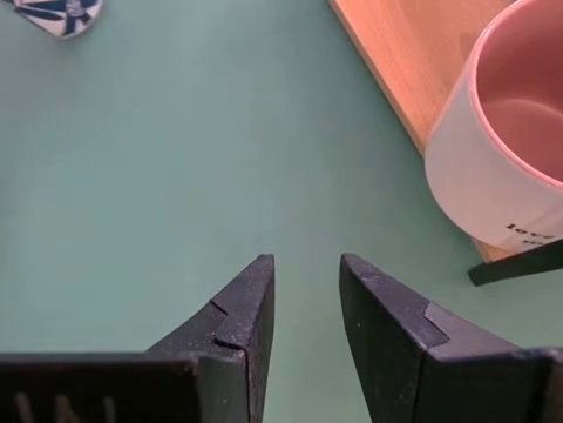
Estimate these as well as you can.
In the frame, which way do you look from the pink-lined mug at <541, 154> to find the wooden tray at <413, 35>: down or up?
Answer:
up
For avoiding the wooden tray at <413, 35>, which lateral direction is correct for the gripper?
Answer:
left
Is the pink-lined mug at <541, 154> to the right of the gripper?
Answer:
yes
